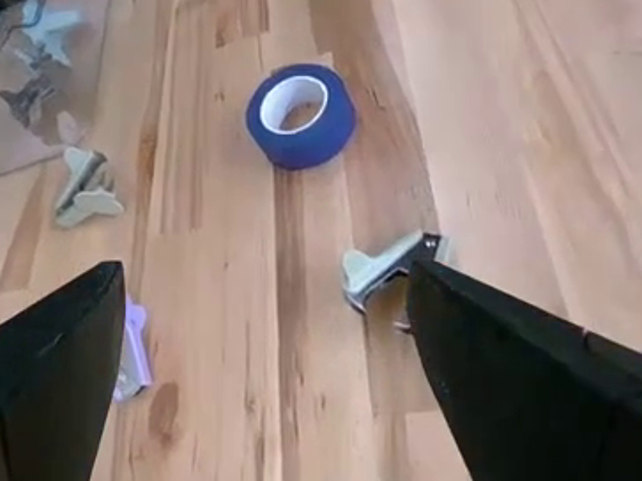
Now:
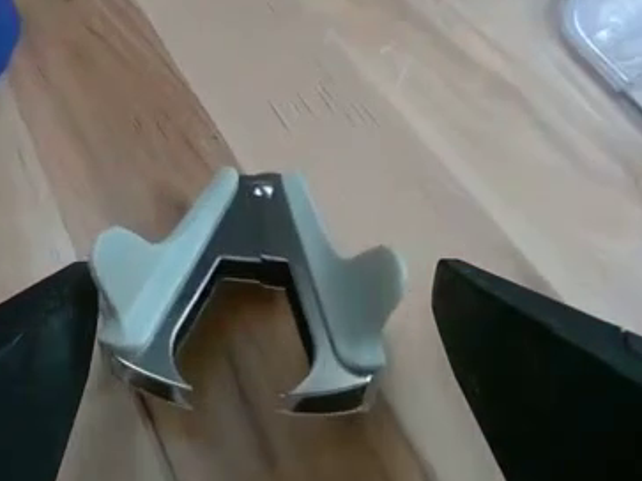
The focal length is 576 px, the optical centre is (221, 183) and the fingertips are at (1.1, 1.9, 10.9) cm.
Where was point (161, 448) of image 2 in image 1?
[367, 336]
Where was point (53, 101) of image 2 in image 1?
[361, 171]
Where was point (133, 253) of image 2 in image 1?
[358, 259]
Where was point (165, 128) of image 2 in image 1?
[409, 198]
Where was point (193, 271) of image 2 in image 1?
[385, 270]
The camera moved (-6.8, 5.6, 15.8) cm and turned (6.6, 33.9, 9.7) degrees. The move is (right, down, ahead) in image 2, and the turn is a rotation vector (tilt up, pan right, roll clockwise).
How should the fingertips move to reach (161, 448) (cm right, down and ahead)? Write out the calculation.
In image 1: (367, 336)
Lens distortion: small
Corrected for the turn = (367, 336) rotated by (-6.6, -33.9, -9.7) degrees = (48, 416)
Disparity in x = 48 - 161 = -113 px
Pixels from centre = 48 - 221 = -173 px
Depth = (focal length * move right - pixels from centre * move ahead) / disparity = (576 * (-6.8) - (-173) * 15.8) / (-113) = (-3916.8 - (-2733.4)) / (-113) = -1183.4 / (-113) = 10.5 cm
Right of the camera = (x - centre x) * depth / focal length = (161 - 221) * 10.5 / 576 = -1.1 cm
Down from the camera = (y - centre y) * depth / focal length = (448 - 183) * 10.5 / 576 = 4.8 cm
Offset = (right, down, depth) - fingertips = (-1.1, 4.8, 10.5) - (1.1, 1.9, 10.9) = (-2.2, 2.9, -0.4) cm
Between the fingers? no
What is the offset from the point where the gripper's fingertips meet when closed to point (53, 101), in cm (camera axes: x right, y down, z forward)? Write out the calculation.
In image 1: (361, 171)
Lens distortion: small
Corrected for the turn = (361, 171) rotated by (-6.6, -33.9, -9.7) degrees = (12, 246)
Disparity in y = 246 - 101 = 145 px
Pixels from centre = 246 - 183 = 63 px
Depth = (focal length * move down - pixels from centre * move ahead) / disparity = (576 * 5.6 - 63 * 15.8) / 145 = (3225.6 - 995.4) / 145 = 2230.2 / 145 = 15.4 cm
Right of the camera = (x - centre x) * depth / focal length = (53 - 221) * 15.4 / 576 = -4.5 cm
Down from the camera = (y - centre y) * depth / focal length = (101 - 183) * 15.4 / 576 = -2.2 cm
Offset = (right, down, depth) - fingertips = (-4.5, -2.2, 15.4) - (1.1, 1.9, 10.9) = (-5.6, -4.1, 4.5) cm
Between the fingers? no
